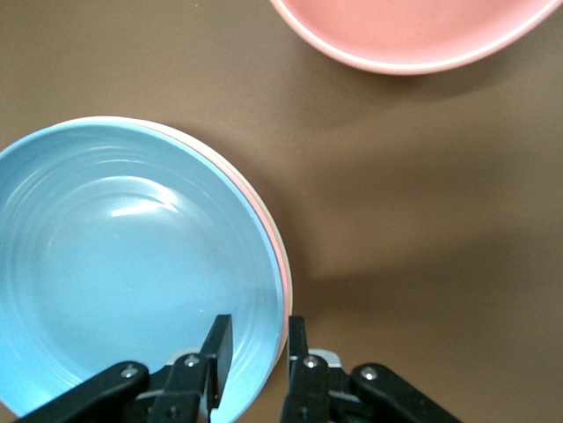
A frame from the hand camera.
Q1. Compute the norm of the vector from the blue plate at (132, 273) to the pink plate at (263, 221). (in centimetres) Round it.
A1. 10 cm

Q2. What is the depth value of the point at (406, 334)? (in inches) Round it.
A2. 8 in

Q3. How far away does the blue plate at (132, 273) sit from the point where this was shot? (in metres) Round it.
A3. 0.21 m

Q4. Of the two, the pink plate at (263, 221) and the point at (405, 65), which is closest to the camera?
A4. The point at (405, 65)

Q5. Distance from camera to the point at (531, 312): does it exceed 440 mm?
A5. No

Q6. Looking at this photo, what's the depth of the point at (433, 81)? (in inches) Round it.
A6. 7 in

